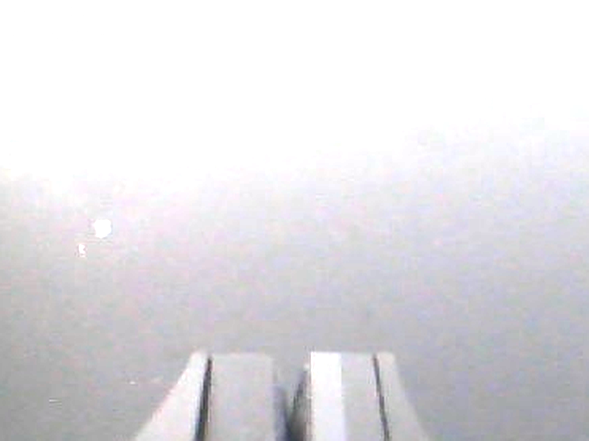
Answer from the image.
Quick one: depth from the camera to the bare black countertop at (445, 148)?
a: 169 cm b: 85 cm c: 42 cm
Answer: c: 42 cm
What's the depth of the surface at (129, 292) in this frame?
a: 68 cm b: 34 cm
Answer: b: 34 cm
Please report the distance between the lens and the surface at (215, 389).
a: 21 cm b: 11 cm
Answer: b: 11 cm
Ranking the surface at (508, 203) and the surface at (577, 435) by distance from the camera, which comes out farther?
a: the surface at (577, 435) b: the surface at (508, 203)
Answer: b: the surface at (508, 203)
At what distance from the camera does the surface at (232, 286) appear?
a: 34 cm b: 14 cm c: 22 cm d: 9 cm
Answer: a: 34 cm
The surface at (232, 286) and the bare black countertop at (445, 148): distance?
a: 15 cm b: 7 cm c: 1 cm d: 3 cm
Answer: a: 15 cm
